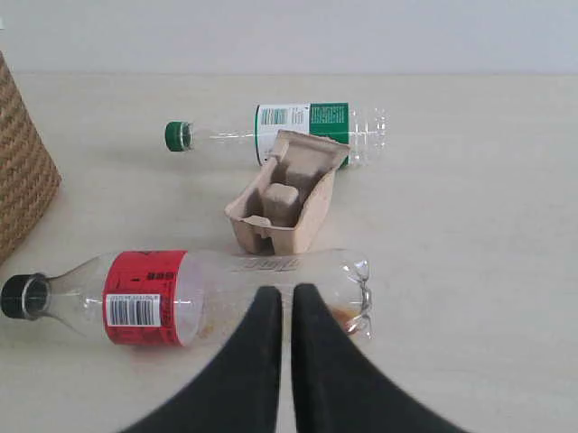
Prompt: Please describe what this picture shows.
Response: Two clear plastic bottles, one with a red label and one with a green and white label, lie on a pale surface with a beige moulded piece between them, while part of a woven object is visible at the left edge and dark gripper fingers appear at the bottom.

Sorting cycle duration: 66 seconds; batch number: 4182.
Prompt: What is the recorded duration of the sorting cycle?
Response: The sorting cycle duration is 66 seconds.

Prompt: By what amount is the point at (576, 202) deeper than the point at (549, 416)?
Response: 5.5 in, approximately.

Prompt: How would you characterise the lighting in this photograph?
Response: Bright and fairly even

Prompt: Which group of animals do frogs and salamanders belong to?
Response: Frogs and salamanders are amphibians.

Prompt: Quick one: depth of the red-label bottle located at (145, 298)?
Response: Roughly 10.8 in.

Prompt: I'm wondering how far the red-label bottle located at (145, 298) is from the point at (489, 216).
Response: Roughly 11.4 in.

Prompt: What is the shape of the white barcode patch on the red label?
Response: Roughly rectangular

